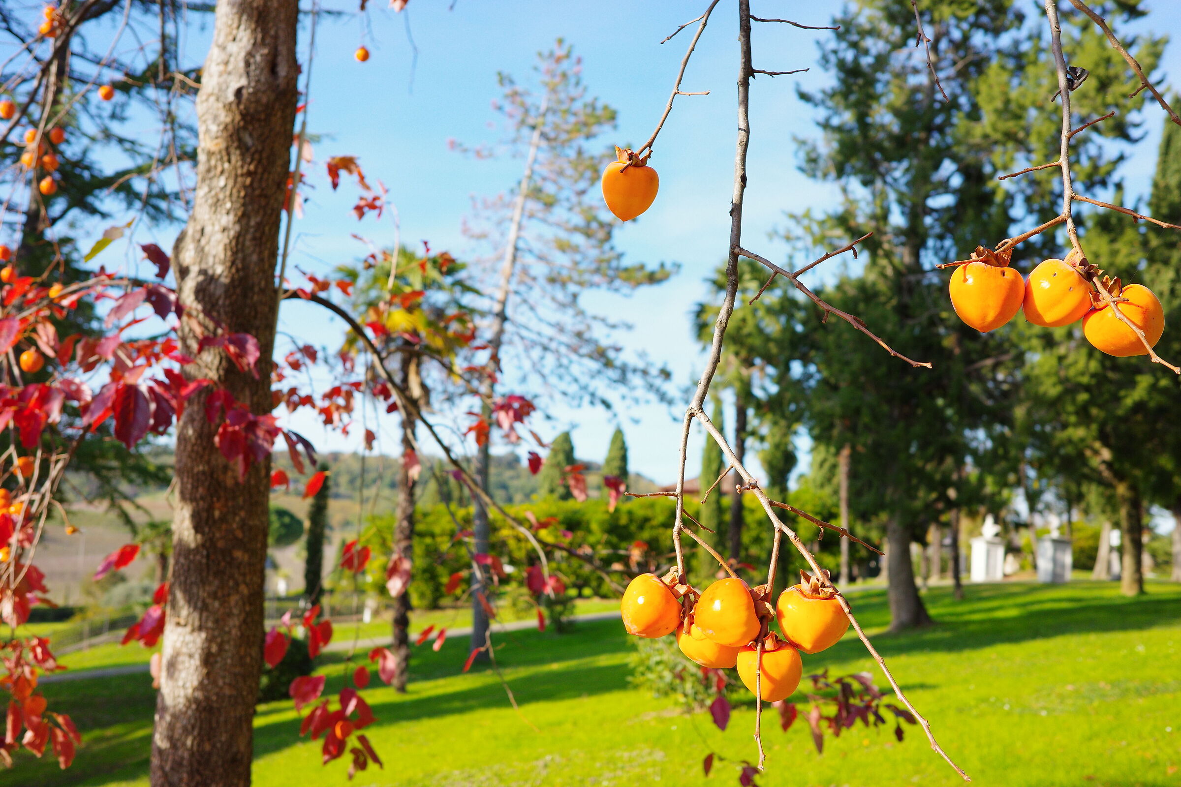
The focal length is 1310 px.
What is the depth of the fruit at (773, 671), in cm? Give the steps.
Opposite edges: (743, 646), (796, 688)
True size: about 7.0 cm
Size in pixels = sqrt((796 - 743)^2 + (688 - 646)^2) = 68 px
Distance = focal length * true size / size in pixels = 1310 * 7.0 / 68 = 134.9 cm
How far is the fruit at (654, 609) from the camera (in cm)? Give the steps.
Opposite edges: (650, 573), (650, 638)
True size: about 7.0 cm
Size in pixels = 638 - 573 = 65 px
Distance = focal length * true size / size in pixels = 1310 * 7.0 / 65 = 141.1 cm
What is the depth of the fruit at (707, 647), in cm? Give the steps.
Opposite edges: (676, 633), (736, 663)
True size: about 7.1 cm
Size in pixels = sqrt((736 - 676)^2 + (663 - 633)^2) = 67 px
Distance = focal length * true size / size in pixels = 1310 * 7.1 / 67 = 138.8 cm
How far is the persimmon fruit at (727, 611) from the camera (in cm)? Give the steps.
Opposite edges: (727, 577), (727, 645)
True size: about 7.2 cm
Size in pixels = 645 - 577 = 68 px
Distance = focal length * true size / size in pixels = 1310 * 7.2 / 68 = 138.7 cm
